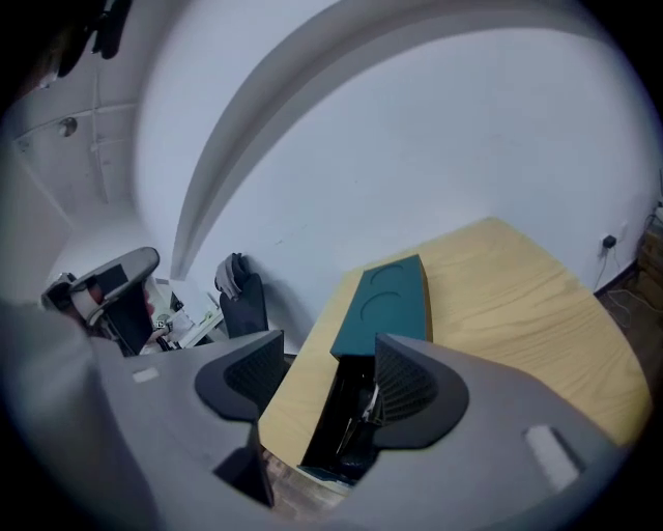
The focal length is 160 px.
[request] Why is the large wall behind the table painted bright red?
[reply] The wall behind the table is not red; it is white.
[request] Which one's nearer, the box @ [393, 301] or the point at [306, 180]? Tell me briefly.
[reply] That's the box @ [393, 301].
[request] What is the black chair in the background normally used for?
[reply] It is normally used for sitting on.
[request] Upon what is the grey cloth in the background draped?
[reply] On the black chair.
